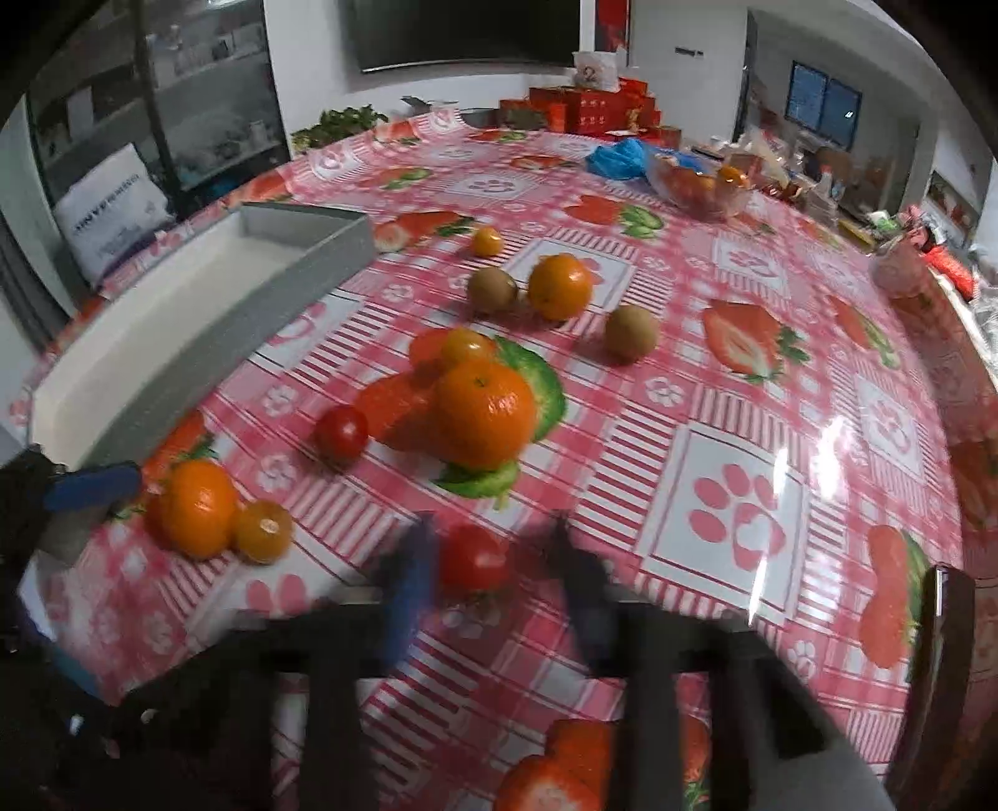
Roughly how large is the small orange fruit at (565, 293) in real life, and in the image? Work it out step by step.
Actual span ~ 3.3 cm
Edge pixels: (536, 264), (583, 311)
Span in the image = sqrt((583 - 536)**2 + (311 - 264)**2) = 66 px
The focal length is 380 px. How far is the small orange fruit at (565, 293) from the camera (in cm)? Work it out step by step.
Distance = focal length * actual span / span in the image = 380 * 3.3 / 66 = 19.0 cm
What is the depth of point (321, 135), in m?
1.214
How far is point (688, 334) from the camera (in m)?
0.189
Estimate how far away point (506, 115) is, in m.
1.556
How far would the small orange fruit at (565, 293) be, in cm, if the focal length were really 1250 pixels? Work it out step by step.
Distance = focal length * actual span / span in the image = 1250 * 3.3 / 66 = 62.5 cm
